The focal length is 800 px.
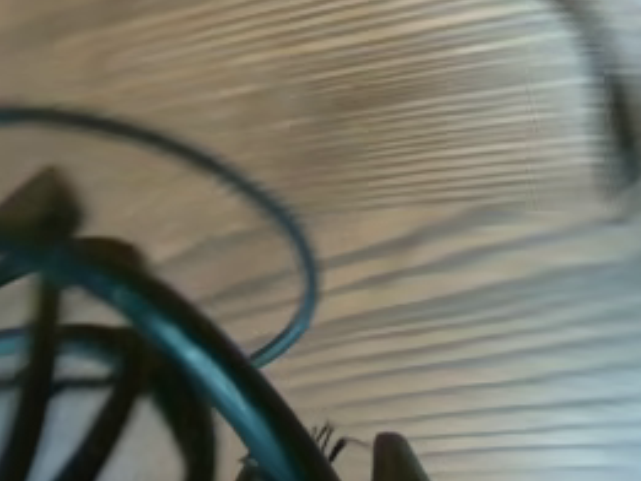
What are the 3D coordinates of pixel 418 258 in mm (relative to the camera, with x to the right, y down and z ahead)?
(32, 6, 258)

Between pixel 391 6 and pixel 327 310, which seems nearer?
pixel 391 6

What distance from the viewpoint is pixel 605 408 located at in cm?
24.3

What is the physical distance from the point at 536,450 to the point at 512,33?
0.13 m

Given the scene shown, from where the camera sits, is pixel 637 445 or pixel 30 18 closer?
pixel 637 445

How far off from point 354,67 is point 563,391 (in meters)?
0.12

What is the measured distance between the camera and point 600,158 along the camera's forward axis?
22.0 centimetres

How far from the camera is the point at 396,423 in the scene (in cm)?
28.2

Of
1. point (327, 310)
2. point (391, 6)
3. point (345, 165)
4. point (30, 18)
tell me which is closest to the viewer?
point (391, 6)

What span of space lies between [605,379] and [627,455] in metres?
0.03

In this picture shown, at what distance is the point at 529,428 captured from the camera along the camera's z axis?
0.26 meters

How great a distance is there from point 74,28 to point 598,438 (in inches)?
9.08

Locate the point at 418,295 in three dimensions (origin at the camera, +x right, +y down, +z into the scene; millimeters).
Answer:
(33, 18, 262)

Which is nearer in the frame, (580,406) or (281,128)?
(580,406)

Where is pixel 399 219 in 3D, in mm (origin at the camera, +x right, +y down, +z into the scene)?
(26, -7, 256)

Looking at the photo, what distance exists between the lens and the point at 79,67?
0.983 ft

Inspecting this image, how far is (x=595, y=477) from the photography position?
25.2 cm

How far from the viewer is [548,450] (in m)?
0.26

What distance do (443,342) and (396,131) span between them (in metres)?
0.07

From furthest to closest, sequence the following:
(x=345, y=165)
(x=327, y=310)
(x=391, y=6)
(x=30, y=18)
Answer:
(x=30, y=18)
(x=327, y=310)
(x=345, y=165)
(x=391, y=6)

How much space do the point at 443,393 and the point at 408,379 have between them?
1.3 cm

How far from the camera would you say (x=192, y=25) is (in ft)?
0.89

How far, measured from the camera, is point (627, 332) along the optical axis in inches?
9.15
